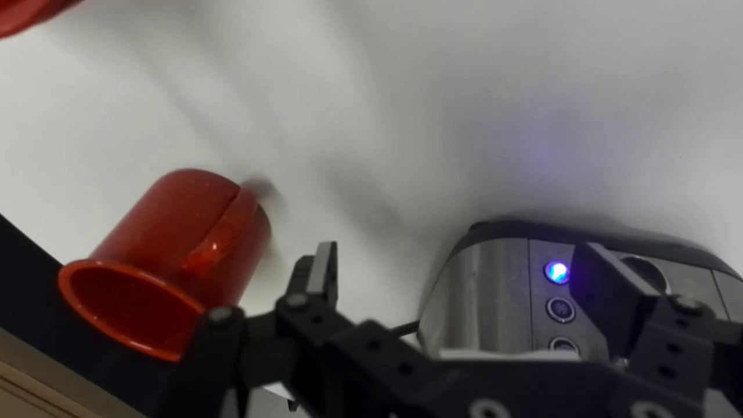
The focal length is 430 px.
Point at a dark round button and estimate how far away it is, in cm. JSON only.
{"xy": [561, 311], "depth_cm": 16.4}
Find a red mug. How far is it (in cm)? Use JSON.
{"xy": [169, 269], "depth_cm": 20.1}
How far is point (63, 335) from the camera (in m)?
0.62
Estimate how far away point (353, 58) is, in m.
0.18
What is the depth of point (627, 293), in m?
0.13
